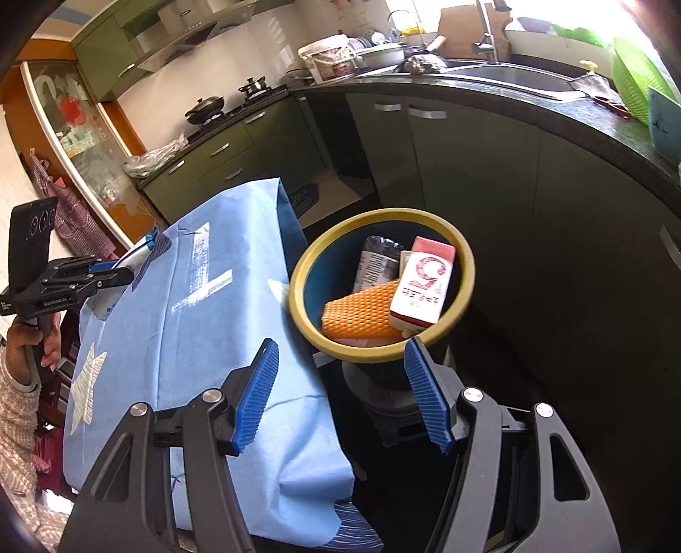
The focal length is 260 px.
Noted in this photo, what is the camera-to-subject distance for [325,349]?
268mm

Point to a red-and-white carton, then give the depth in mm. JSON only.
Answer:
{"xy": [421, 283], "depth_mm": 280}

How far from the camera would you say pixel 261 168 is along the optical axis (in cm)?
172.3

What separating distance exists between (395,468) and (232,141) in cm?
198.0

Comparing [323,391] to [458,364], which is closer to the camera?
[323,391]

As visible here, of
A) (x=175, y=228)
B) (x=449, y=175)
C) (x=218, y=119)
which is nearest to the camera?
(x=175, y=228)

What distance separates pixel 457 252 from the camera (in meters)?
0.297

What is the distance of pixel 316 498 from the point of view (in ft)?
0.594

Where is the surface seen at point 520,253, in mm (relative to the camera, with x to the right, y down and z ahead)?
(400, -60, 476)

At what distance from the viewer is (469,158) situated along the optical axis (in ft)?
1.553

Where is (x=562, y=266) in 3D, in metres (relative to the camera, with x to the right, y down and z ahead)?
(0.422, -0.027, 0.359)

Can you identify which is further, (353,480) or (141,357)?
(141,357)

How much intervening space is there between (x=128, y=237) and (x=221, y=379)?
149.8 centimetres

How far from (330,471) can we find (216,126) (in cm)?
192.3

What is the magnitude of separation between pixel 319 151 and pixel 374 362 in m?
1.884

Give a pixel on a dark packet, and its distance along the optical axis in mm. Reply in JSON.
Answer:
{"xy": [377, 261], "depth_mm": 356}

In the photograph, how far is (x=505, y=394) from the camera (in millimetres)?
645

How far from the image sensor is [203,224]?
1.492ft

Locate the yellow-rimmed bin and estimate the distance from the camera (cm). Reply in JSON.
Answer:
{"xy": [466, 272], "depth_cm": 26.5}

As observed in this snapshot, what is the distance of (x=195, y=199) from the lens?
1.666m
